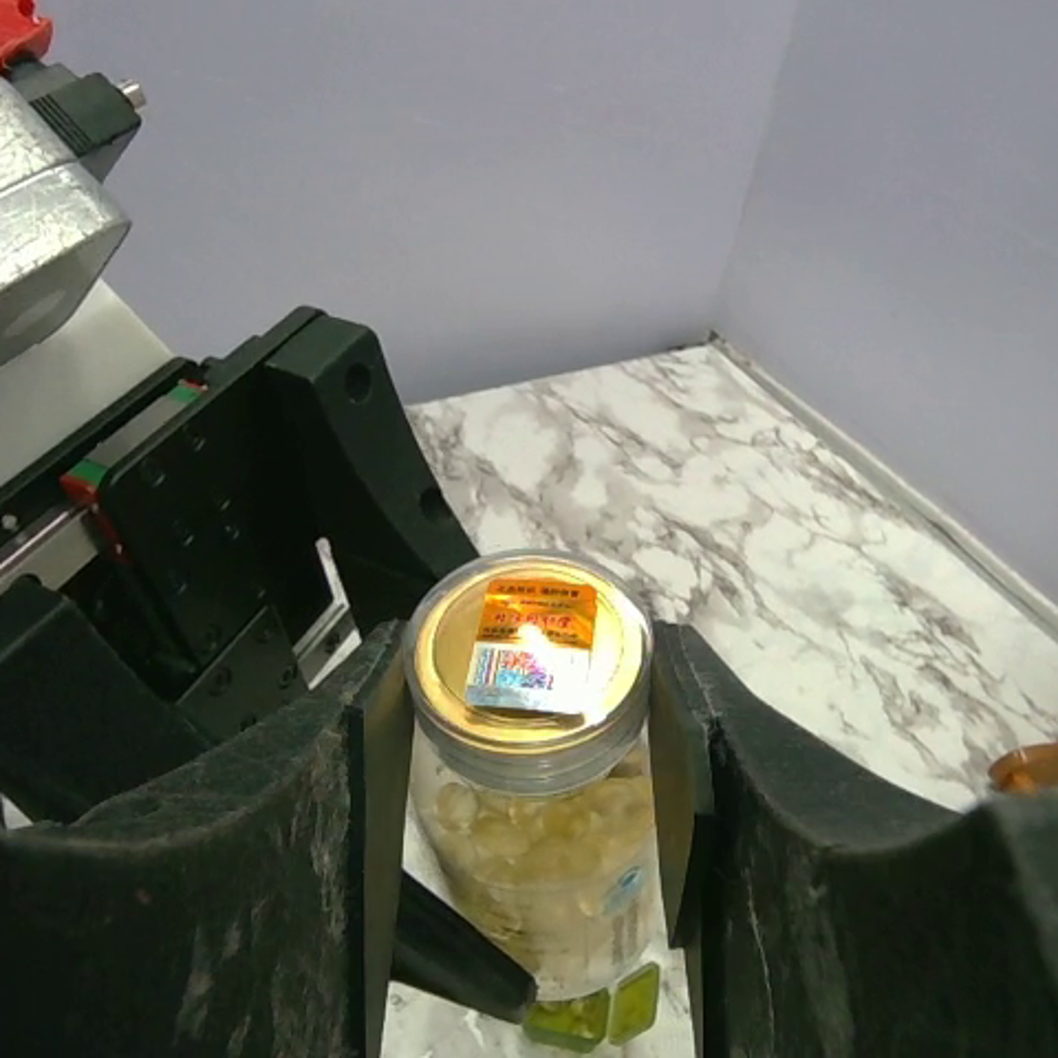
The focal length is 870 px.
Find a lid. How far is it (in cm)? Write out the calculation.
Location: (530, 640)
Edge pixels: (527, 552), (527, 792)
Size in the image = 792 - 552 = 240 px
Physical size ≈ 4.0 cm
Distance = focal length · physical size / size in the image = 870 · 4.0 / 240 = 14.5 cm
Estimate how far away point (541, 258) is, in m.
0.804
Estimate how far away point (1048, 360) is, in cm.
67.0
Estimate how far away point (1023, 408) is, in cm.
69.9
